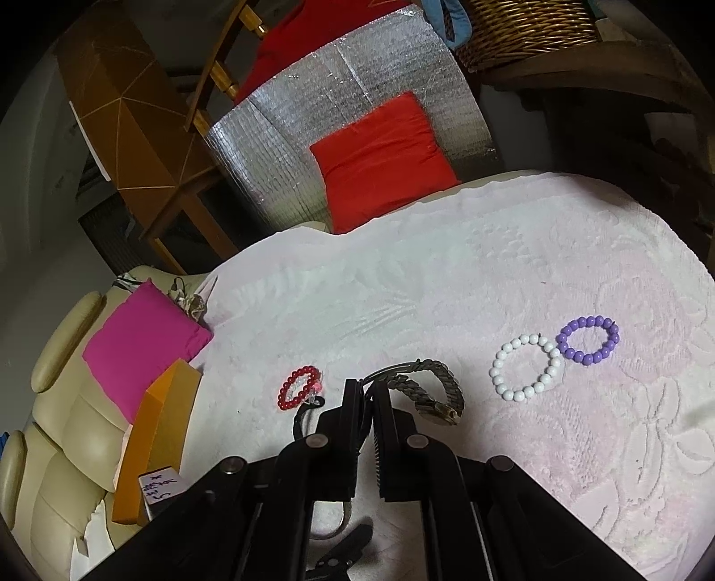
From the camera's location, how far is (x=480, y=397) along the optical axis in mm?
212

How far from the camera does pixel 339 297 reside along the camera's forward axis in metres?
0.449

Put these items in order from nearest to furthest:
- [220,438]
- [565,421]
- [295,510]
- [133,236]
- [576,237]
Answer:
[295,510], [565,421], [576,237], [220,438], [133,236]

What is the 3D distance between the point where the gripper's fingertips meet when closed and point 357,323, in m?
0.242

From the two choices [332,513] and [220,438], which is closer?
[332,513]

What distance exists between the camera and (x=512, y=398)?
19.6 cm

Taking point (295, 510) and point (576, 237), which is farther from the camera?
point (576, 237)

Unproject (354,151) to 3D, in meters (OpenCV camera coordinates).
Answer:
(-0.026, -0.523, 0.772)

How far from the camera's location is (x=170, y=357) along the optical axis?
24.16 inches

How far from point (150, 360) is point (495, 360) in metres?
0.800

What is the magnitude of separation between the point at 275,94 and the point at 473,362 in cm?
106.5

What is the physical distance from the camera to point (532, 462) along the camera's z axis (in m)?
0.149

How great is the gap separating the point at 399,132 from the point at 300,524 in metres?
0.900

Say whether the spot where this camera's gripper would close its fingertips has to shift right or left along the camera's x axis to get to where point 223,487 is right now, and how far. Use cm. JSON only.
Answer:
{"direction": "left", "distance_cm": 3.8}

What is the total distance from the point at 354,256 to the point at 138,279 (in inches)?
42.02

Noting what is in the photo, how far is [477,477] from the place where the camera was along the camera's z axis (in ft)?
0.230

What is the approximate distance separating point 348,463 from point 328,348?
284 millimetres

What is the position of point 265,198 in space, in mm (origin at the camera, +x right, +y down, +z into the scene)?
(-415, -497, 1057)

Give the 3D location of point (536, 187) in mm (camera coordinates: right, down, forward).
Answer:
(327, -237, 396)

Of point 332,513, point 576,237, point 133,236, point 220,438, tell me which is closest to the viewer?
point 332,513

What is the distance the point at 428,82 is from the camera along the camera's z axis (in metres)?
0.643

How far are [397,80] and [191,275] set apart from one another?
3.658ft

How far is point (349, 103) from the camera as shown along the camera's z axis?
2.435 feet

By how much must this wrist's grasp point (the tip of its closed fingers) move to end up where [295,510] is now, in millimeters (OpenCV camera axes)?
(-17, 11, -77)

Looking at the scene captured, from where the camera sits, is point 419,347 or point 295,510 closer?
point 295,510

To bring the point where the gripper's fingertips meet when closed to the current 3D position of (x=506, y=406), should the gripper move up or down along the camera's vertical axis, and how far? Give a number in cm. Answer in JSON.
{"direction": "down", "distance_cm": 3.9}

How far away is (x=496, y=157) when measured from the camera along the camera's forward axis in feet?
2.538
